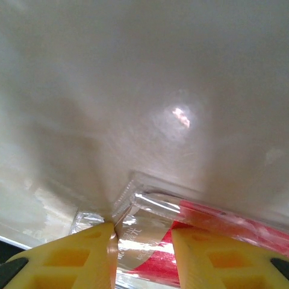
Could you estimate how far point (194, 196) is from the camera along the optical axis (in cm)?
6.4

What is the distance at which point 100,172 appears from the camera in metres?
0.06

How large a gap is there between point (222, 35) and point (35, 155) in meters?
0.05

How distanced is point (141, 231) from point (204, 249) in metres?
0.02

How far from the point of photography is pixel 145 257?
10.0cm

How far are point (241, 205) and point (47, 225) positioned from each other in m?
0.07

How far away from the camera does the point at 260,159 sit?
0.165 feet

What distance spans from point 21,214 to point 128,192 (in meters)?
0.05

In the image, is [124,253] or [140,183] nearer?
[140,183]

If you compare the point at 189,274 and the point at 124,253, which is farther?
the point at 124,253

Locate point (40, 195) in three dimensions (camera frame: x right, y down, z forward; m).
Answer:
(-0.034, 0.017, 0.078)

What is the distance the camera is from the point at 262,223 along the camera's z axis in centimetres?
7.0

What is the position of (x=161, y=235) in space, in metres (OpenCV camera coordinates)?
(0.006, 0.032, 0.083)

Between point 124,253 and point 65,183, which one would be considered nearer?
point 65,183

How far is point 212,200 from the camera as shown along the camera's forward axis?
6.4cm

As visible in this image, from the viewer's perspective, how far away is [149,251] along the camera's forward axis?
9.5 centimetres

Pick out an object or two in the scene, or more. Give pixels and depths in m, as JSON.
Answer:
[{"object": "packet", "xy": [150, 238], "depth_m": 0.085}]

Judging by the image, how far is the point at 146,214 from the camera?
0.240 feet
